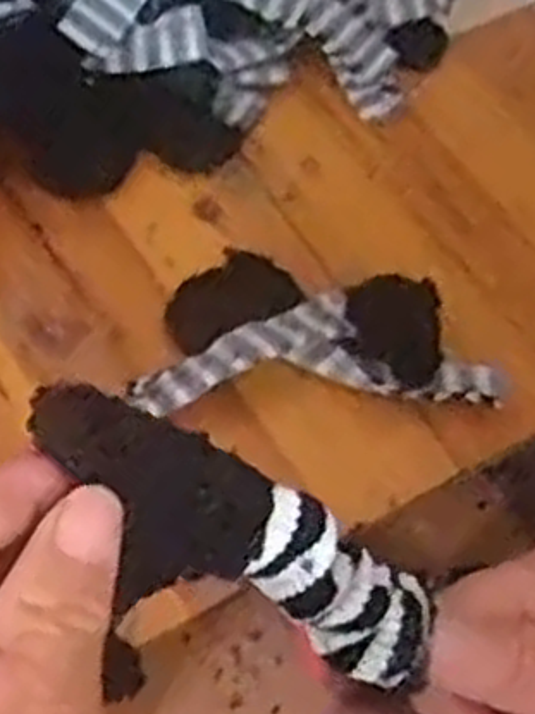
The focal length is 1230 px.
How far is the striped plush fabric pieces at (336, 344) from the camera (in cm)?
68.2
